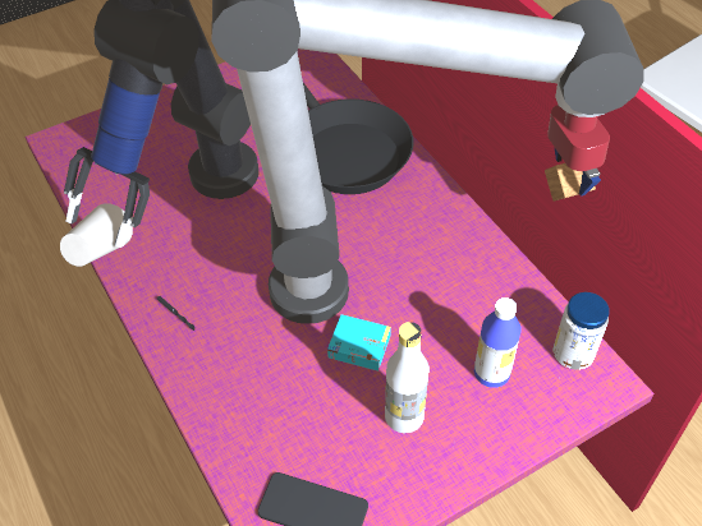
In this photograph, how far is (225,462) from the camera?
51.93 inches

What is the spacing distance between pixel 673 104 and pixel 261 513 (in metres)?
1.351

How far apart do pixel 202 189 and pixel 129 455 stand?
2.309 ft

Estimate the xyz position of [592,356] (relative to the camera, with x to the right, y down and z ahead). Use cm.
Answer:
(37.7, 14.7, 138.7)

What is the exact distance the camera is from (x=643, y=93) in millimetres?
1335

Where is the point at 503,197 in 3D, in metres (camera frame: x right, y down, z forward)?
(0.310, -0.134, 1.810)

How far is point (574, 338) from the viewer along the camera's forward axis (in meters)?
1.345

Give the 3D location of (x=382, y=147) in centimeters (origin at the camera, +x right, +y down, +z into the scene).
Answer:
(6.2, -22.5, 172.2)

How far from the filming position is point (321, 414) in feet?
4.485

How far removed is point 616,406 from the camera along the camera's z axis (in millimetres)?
1369

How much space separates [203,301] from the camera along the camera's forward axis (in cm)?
150.2

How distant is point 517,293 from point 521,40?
52.8 cm

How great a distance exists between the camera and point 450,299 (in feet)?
4.918

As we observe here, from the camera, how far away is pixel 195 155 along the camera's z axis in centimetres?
167.2

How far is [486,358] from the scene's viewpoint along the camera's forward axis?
1337mm

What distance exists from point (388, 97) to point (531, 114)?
22.13 inches

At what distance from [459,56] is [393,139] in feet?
2.103
